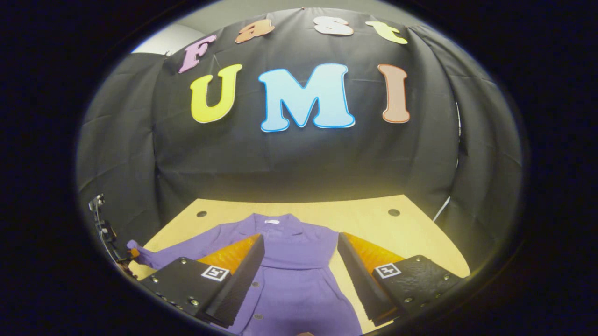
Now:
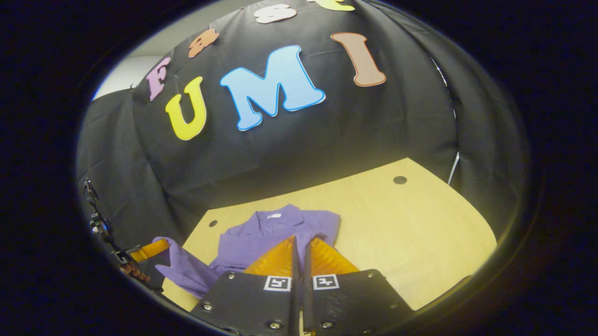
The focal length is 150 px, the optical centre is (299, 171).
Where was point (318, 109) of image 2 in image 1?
[344, 133]
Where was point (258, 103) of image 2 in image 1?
[289, 110]
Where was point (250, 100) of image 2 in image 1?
[283, 104]
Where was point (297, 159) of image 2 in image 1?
[307, 173]
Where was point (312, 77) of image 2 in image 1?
[348, 101]
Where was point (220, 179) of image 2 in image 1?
[222, 172]
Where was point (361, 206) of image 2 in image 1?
[356, 229]
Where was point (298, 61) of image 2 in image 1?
[341, 81]
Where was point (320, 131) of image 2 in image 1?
[337, 152]
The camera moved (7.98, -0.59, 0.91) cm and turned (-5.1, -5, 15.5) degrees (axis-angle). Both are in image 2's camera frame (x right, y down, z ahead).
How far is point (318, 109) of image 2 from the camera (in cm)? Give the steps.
Match in image 1: (344, 133)
Lens distortion: too large to triangulate
Estimated depth ~ 45.6 cm
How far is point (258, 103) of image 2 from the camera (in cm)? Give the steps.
Match in image 1: (289, 110)
Lens distortion: too large to triangulate
Estimated depth ~ 44.8 cm
